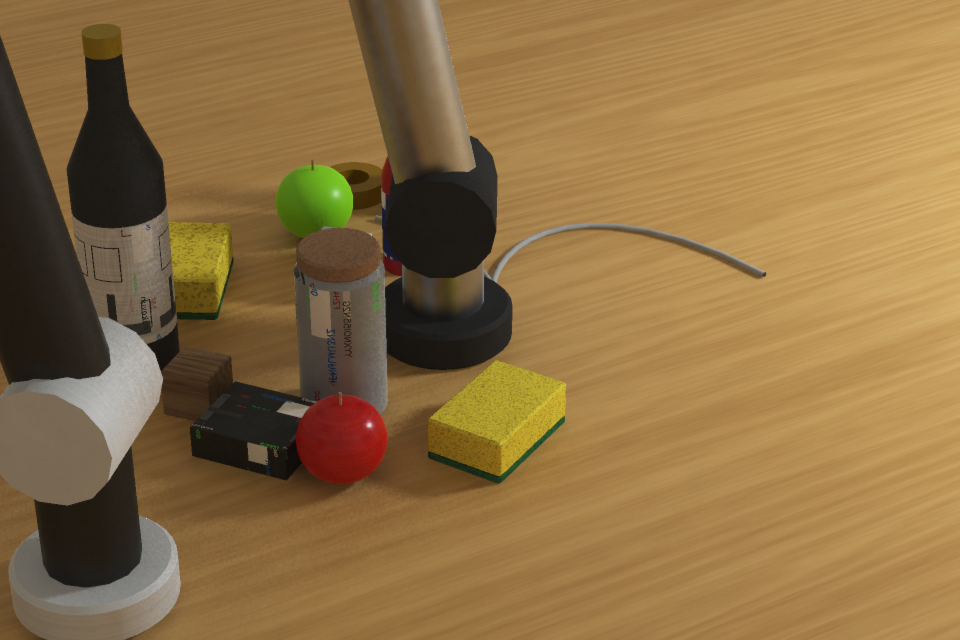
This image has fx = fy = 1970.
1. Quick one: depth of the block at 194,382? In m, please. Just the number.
1.57
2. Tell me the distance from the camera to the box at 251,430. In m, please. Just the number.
1.53
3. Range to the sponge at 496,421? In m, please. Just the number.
1.53
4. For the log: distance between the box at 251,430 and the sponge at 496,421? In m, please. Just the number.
0.19
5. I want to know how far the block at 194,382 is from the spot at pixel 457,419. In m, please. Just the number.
0.22
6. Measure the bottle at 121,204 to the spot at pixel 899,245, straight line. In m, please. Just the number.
0.74
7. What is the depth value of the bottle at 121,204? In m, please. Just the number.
1.55
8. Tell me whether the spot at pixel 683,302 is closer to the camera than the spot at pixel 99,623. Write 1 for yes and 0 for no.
0
